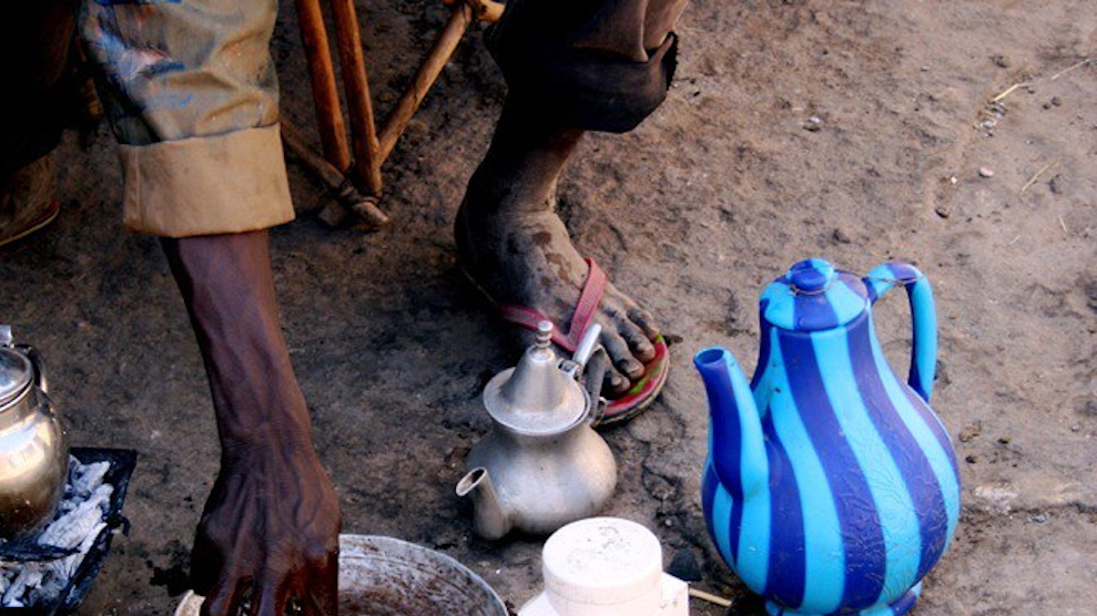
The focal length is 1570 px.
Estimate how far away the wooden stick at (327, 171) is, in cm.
402.3
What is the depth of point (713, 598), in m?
2.959
